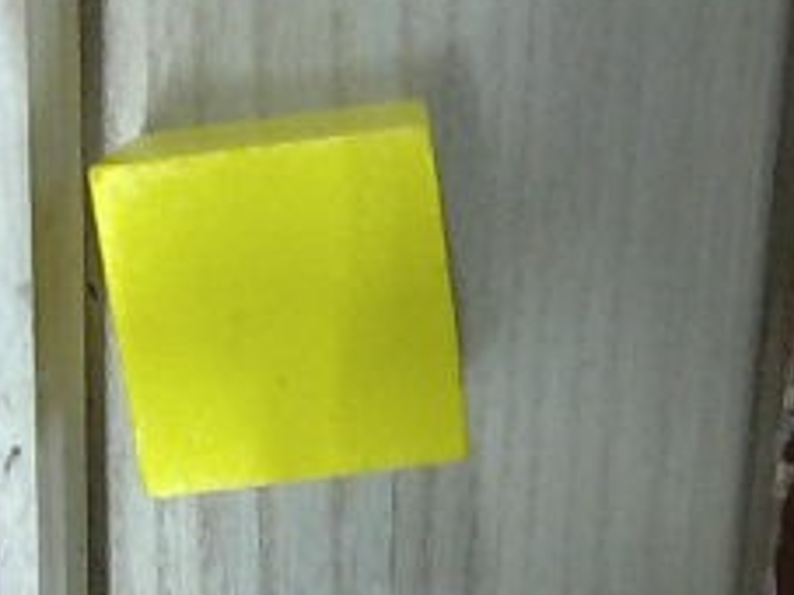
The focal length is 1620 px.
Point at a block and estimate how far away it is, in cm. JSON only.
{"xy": [278, 264], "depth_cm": 23.2}
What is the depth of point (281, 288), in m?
0.233
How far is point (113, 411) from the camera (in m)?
0.284
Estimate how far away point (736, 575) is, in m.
0.296
